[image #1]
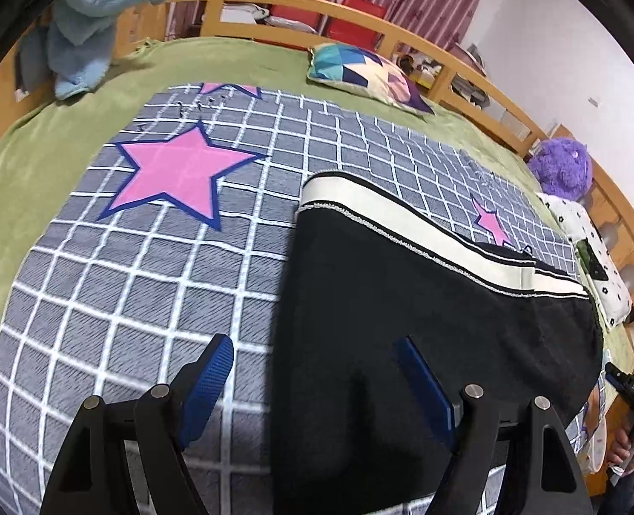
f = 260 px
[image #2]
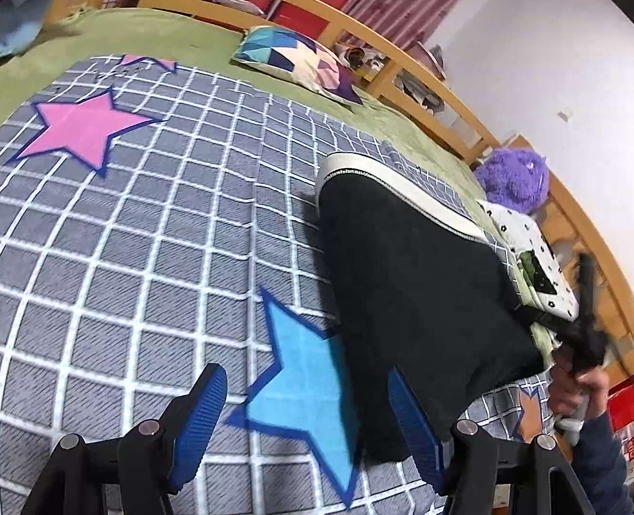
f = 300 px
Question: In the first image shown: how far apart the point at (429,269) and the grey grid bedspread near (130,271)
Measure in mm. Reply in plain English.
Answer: The vector from the point at (429,269) to the grey grid bedspread near (130,271) has a length of 244 mm.

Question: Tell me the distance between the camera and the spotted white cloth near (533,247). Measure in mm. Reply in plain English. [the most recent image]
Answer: In camera coordinates, the spotted white cloth near (533,247) has a depth of 972 mm.

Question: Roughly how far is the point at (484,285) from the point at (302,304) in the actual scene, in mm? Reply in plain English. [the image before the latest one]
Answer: The straight-line distance between the point at (484,285) and the point at (302,304) is 201 mm.

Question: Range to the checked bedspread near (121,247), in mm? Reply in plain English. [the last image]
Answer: In camera coordinates, the checked bedspread near (121,247) has a depth of 182 mm.

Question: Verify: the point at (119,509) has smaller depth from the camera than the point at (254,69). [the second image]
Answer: Yes

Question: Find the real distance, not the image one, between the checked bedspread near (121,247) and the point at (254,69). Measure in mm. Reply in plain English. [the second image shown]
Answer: Measured in 3D, the distance from the checked bedspread near (121,247) to the point at (254,69) is 621 mm.

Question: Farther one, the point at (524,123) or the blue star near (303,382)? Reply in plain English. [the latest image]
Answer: Between the blue star near (303,382) and the point at (524,123), the one that lies farther from the camera is the point at (524,123).

